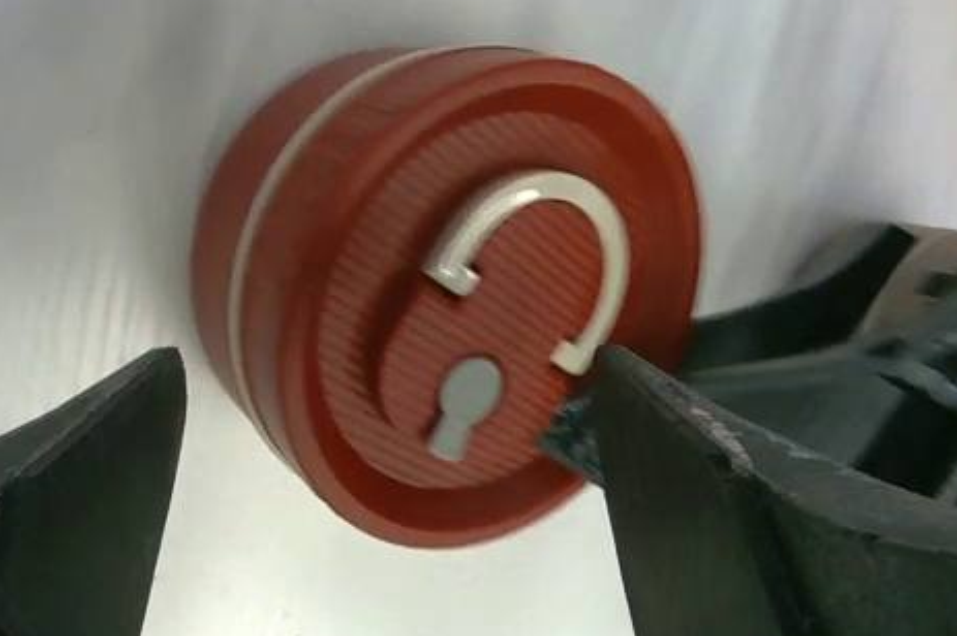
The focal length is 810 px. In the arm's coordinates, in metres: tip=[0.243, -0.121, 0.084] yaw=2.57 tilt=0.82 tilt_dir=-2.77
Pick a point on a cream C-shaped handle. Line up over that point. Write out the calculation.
Cream C-shaped handle: pixel (451, 261)
Going straight down, the gripper lands at: (335, 335)
Error right in the image: about 0.023 m
Error up in the image: about 0.014 m
Image right, in the arm's axes = (cos(yaw), sin(yaw)) = (cos(2.57), sin(2.57)) = (-0.841, 0.541)
Image up, in the arm's axes = (-sin(yaw), cos(yaw)) = (-0.541, -0.841)
Move = error right * image right + error up * image up = 0.023 * (-0.841, 0.541) + 0.014 * (-0.541, -0.841) = (-0.027, 0.001) m
New position = tip + move = (0.243, -0.121) + (-0.027, 0.001) = (0.216, -0.120) m
Length of the move = sqrt((-0.027)^2 + 0.001^2) = 0.027 m
Lined up to begin with (within 0.02 m)? 0.027 >= 0.02, so no
